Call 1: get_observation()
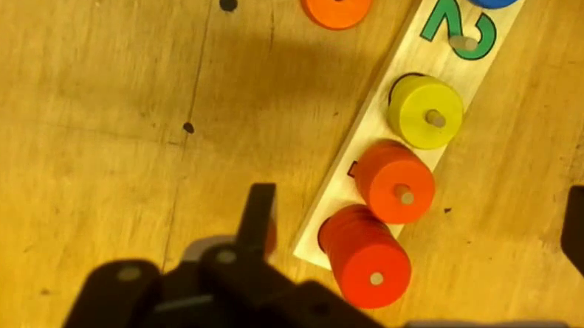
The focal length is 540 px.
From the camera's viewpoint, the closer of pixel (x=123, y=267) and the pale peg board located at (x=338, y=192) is pixel (x=123, y=267).
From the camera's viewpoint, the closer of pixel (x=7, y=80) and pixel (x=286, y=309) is pixel (x=286, y=309).
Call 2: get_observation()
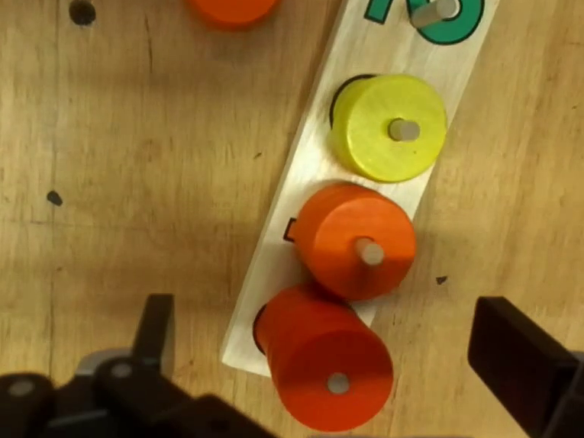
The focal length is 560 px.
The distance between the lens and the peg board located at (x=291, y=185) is twenty-one centimetres.
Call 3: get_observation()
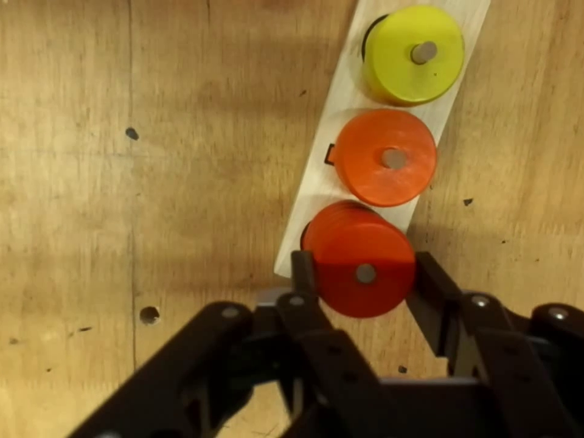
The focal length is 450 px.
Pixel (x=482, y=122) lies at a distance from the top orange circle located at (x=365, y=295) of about eleven centimetres.
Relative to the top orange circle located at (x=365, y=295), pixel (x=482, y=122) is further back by five centimetres.
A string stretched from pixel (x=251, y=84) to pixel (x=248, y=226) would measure seven centimetres.
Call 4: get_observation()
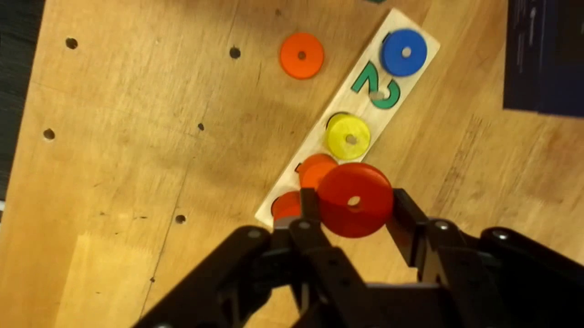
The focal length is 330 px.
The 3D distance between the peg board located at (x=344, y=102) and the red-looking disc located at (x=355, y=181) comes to fifteen centimetres.
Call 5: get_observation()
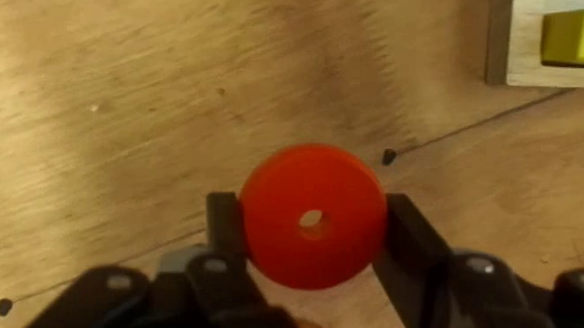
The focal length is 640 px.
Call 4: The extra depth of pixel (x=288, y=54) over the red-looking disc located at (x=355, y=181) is twelve centimetres.
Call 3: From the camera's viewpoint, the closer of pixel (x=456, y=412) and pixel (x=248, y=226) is pixel (x=456, y=412).
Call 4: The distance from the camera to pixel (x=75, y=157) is thirty centimetres.
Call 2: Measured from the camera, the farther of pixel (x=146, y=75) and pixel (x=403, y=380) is pixel (x=403, y=380).
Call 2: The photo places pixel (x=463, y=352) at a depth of twenty-six centimetres.
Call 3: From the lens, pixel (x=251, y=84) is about twenty centimetres away.
